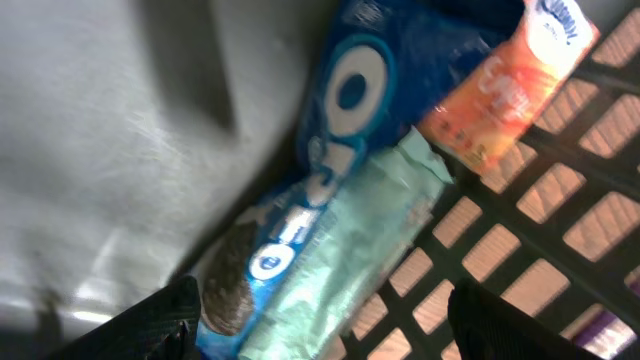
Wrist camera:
Would choosing the pale green packet at (349, 249) be an error if the request was for whichever of the pale green packet at (349, 249) and the orange tissue pack at (500, 85) is further right in the image?
A: no B: yes
B
After a left-right flip of the image, is the orange tissue pack at (500, 85) to the right or left of the pale green packet at (349, 249)?
A: right B: left
B
